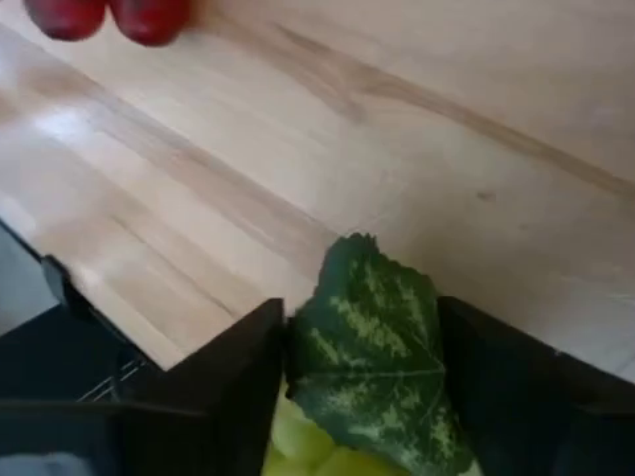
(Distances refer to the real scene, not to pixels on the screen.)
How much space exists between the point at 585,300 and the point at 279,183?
0.084m

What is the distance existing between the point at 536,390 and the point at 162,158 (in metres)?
0.144

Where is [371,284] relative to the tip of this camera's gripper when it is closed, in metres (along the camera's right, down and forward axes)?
(-0.001, -0.010, -0.030)

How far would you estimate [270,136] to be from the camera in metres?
0.122

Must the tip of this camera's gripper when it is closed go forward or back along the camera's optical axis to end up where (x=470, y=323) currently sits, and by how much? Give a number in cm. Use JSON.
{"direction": "back", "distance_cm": 2.2}

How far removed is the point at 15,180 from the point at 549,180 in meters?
0.323

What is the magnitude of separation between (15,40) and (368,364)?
21.3 cm

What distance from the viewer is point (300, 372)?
3.29 inches

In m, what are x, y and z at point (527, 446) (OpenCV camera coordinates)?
(0.034, 0.033, 0.068)

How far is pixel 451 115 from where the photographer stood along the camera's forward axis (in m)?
0.087

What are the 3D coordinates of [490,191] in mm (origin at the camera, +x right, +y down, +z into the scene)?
(36, -10, 90)

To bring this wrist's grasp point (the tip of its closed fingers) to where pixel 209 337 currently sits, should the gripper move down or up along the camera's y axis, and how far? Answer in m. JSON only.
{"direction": "down", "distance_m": 0.031}

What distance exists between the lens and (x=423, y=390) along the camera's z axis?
80 millimetres

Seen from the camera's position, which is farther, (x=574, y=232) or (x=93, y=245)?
(x=93, y=245)

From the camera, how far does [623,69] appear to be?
0.221 ft

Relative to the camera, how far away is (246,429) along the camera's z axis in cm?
7.2

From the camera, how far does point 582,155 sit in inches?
3.01

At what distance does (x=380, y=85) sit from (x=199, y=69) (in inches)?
2.39

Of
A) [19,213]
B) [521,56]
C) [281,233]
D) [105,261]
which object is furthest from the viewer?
[19,213]

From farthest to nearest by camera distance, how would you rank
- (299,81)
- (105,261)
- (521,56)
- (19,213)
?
(19,213) > (105,261) > (299,81) > (521,56)

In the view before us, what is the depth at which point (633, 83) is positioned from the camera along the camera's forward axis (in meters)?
0.067

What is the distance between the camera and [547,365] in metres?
0.068

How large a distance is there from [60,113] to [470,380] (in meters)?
0.204

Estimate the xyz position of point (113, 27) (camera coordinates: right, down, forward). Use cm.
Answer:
(-6.8, -7.0, 14.1)

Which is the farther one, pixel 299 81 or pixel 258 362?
pixel 299 81

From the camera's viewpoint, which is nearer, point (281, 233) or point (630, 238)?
point (630, 238)

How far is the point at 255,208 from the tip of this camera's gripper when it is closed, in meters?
0.053
